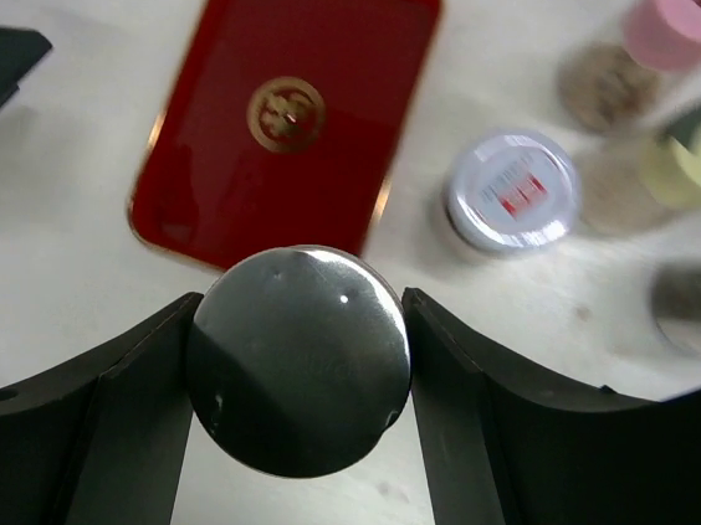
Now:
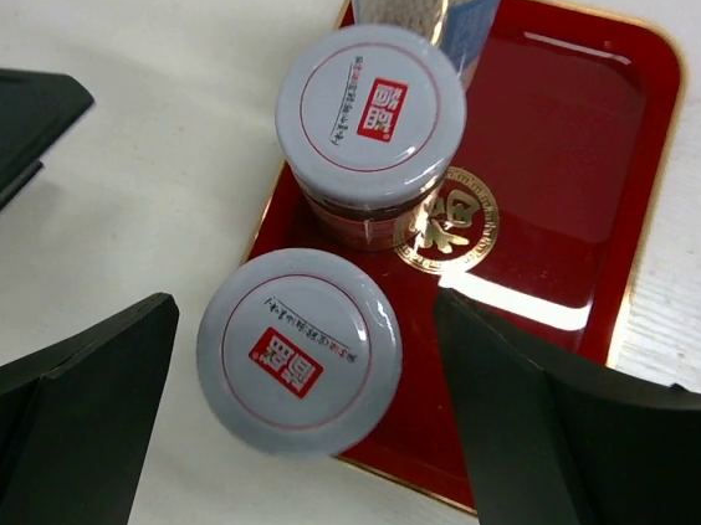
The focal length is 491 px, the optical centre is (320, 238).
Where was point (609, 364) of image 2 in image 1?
[382, 202]
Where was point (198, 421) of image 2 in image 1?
[125, 256]
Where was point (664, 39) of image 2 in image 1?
out of view
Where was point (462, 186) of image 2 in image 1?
[299, 90]
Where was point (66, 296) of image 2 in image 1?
[35, 179]
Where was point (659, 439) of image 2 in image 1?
on the gripper
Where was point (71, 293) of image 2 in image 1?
[38, 177]
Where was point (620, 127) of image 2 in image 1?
[411, 46]
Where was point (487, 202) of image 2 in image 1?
[318, 103]
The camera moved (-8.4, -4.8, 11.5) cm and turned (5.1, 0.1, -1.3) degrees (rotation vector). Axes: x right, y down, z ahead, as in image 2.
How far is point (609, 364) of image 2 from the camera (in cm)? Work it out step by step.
In image 1: (382, 202)
Lens distortion: small
Without the rotation = (382, 202) rotated by (-5.1, -0.1, 1.3) degrees = (381, 247)
Parallax in x = 381 − 609 = -228 px
Pixels from centre = 381 − 320 = 61 px
Depth = (focal length × move right − pixels from centre × move ahead) ÷ parallax = (491 × (-8.4) − 61 × 11.5) ÷ (-228) = (-4124.4 − 701.5) ÷ (-228) = -4825.9 ÷ (-228) = 21.2 cm
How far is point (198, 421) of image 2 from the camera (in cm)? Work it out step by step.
In image 1: (125, 256)
Lens distortion: small
Without the rotation = (125, 256) rotated by (-5.1, -0.1, 1.3) degrees = (122, 296)
Parallax in y = 296 − 421 = -125 px
Pixels from centre = 296 − 238 = 58 px
Depth = (focal length × move down − pixels from centre × move ahead) ÷ parallax = (491 × (-4.8) − 58 × 11.5) ÷ (-125) = (-2356.8 − 667) ÷ (-125) = -3023.8 ÷ (-125) = 24.2 cm
